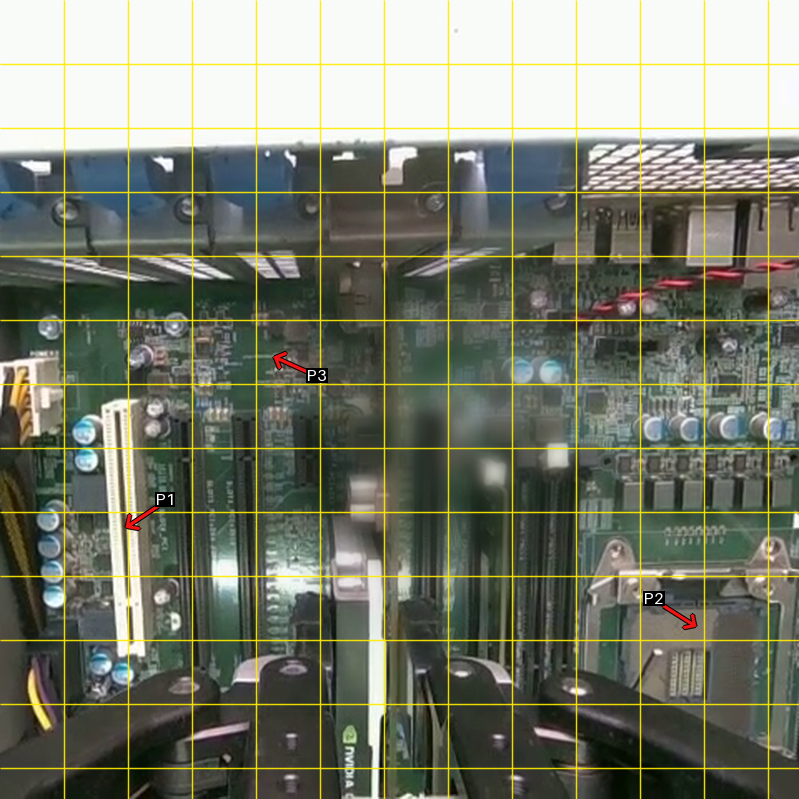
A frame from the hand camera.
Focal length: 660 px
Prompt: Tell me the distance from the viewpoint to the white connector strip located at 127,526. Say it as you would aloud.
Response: two hundred eighteen millimetres

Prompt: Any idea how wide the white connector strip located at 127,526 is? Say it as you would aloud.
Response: thirteen millimetres

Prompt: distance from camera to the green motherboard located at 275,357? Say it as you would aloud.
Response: two hundred twenty-two millimetres

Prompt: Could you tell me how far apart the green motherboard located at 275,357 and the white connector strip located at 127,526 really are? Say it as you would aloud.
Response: seventy-five millimetres

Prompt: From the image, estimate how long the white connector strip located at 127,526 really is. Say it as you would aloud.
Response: eighty-seven millimetres

